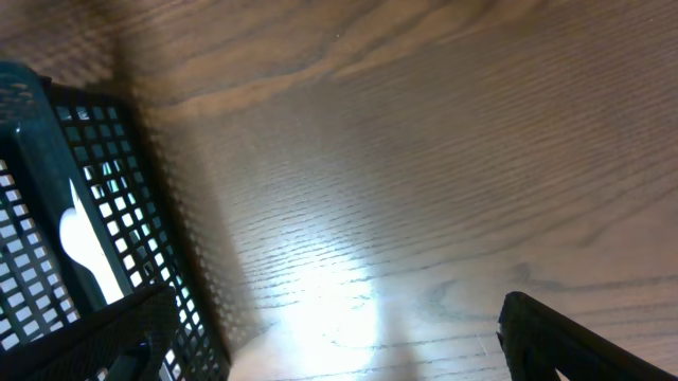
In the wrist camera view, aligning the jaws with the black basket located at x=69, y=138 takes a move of 15.2 centimeters left and 1.7 centimeters up.
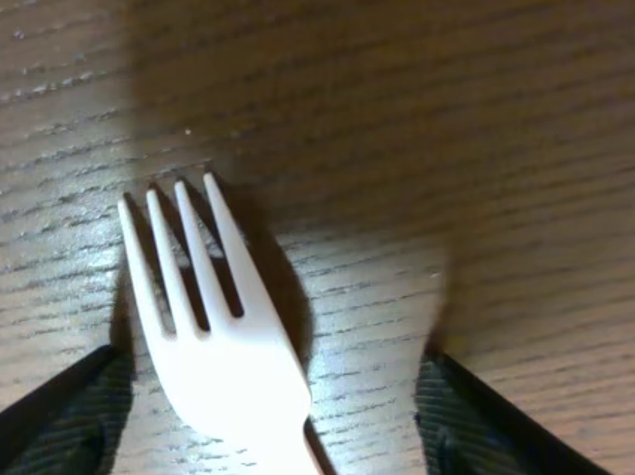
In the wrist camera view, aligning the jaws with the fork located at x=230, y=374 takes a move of 0.7 centimeters left and 1.0 centimeters up.
